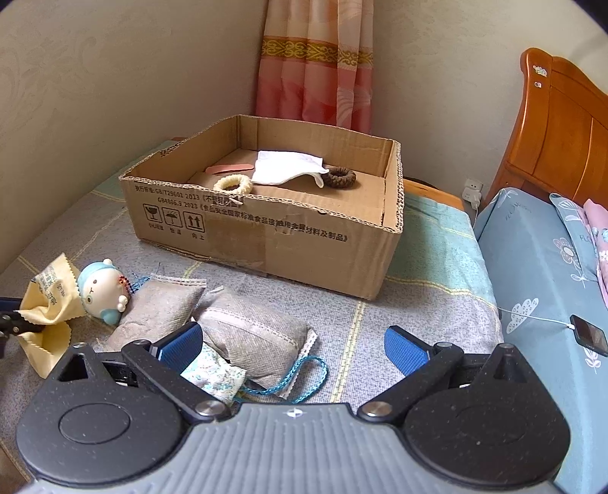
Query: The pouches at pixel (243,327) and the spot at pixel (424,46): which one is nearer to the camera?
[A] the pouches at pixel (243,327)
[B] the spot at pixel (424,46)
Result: A
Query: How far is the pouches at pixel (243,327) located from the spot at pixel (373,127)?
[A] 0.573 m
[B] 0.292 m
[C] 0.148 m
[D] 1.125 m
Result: D
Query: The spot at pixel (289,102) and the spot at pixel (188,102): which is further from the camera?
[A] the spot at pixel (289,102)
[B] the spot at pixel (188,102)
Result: A
